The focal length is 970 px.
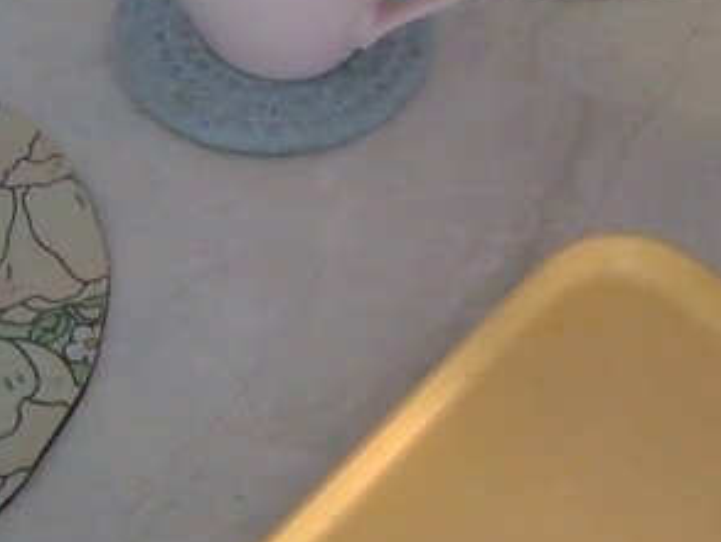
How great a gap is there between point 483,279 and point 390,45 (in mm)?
94

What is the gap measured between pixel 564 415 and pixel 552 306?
1.37 inches

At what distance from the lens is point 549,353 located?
0.908 ft

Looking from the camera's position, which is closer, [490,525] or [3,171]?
[490,525]

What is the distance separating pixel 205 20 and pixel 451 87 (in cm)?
8.3

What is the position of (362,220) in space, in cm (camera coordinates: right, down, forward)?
(0.2, -1.5, 30.3)

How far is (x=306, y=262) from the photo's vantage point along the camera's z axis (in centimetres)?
29.5

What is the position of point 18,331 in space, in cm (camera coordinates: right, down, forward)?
(-9.2, 1.7, 28.0)

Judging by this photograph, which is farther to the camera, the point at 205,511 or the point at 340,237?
the point at 340,237

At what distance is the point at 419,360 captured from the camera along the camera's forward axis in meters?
0.28

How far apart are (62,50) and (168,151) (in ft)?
0.18

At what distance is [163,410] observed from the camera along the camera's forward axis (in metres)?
0.27

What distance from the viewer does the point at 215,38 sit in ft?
1.02

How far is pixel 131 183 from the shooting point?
1.013ft

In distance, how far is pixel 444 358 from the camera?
0.916 feet

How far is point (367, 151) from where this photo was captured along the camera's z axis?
1.041 feet

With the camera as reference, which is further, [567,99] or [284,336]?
[567,99]

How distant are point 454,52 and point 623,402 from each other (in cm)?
14.1

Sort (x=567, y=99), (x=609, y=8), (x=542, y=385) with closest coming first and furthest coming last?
(x=542, y=385) < (x=567, y=99) < (x=609, y=8)

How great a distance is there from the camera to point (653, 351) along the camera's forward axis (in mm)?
277

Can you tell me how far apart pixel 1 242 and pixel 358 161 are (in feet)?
0.35

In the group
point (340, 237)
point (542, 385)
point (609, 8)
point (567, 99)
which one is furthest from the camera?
point (609, 8)

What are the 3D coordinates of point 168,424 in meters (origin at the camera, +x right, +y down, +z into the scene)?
(-0.050, 0.041, 0.268)
